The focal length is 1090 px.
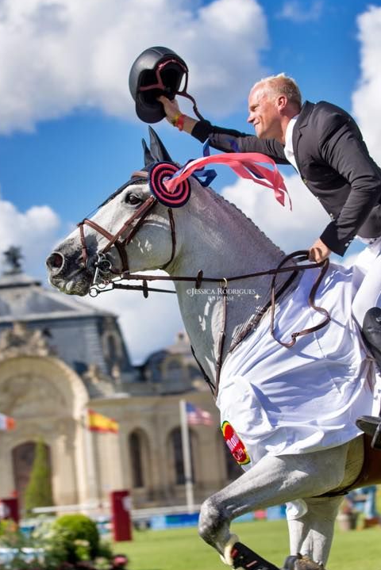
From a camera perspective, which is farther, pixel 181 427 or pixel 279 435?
pixel 181 427

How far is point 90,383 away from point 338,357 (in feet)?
175

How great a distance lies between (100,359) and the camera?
2351 inches

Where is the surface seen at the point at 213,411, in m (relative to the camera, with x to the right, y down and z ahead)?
(1.33, 7.41, 64.19)

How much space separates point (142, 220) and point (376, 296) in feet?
4.38

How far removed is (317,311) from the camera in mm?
5716

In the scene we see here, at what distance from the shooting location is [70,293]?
6.08 m

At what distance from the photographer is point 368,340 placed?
5.67m

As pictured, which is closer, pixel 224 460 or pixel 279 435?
pixel 279 435

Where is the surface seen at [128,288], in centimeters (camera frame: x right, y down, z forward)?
(-34, 2, 605)

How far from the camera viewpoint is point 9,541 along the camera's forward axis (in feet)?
57.7

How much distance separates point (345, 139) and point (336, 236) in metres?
0.52

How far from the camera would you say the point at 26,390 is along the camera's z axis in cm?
5811

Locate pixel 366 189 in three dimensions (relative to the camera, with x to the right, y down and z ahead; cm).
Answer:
(90, -49, 556)

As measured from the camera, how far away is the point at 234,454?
5776 millimetres

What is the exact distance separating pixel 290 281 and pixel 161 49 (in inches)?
67.5

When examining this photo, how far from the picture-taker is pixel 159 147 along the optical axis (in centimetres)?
618

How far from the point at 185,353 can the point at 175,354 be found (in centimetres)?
136

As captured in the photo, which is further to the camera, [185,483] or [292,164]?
[185,483]

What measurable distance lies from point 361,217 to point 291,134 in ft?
2.30

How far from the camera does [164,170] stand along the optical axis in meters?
5.95
